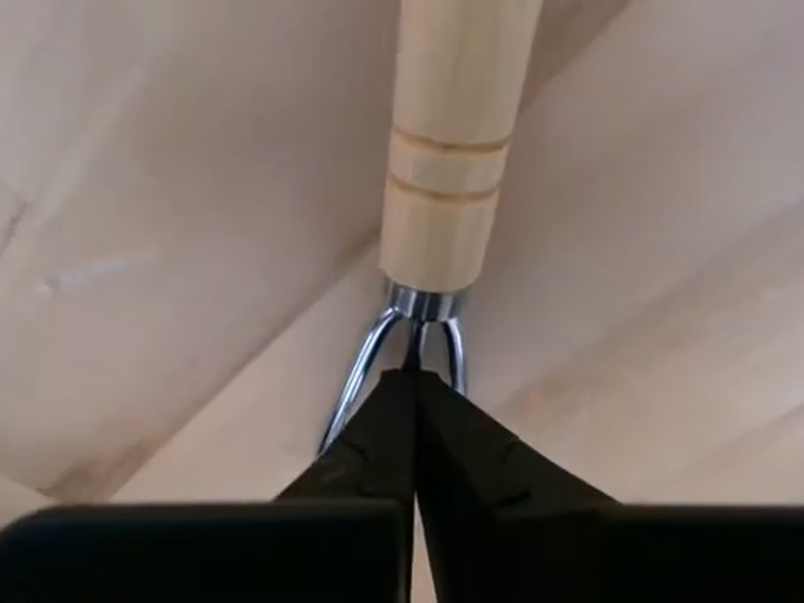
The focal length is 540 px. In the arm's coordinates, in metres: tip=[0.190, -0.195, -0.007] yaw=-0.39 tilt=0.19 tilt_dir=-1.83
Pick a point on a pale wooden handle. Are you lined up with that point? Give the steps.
Pale wooden handle: pixel (451, 143)
Where the gripper would land: (405, 352)
Gap right in the image ≈ 0.003 m
Gap up in the image ≈ 0.053 m
Image right, in the arm's axes = (cos(yaw), sin(yaw)) = (cos(-0.39), sin(-0.39)) = (0.925, -0.380)
Image up, in the arm's axes = (-sin(yaw), cos(yaw)) = (0.380, 0.925)
Move = gap right · image right + gap up · image up = 0.003 · (0.925, -0.380) + 0.053 · (0.380, 0.925) = (0.023, 0.048) m
Target = tip + move = (0.190, -0.195) + (0.023, 0.048) = (0.213, -0.147) m
Distance to move = √(0.023² + 0.048²) = 0.053 m
Lined up (within 0.02 m)? 0.053 ≥ 0.02, so no
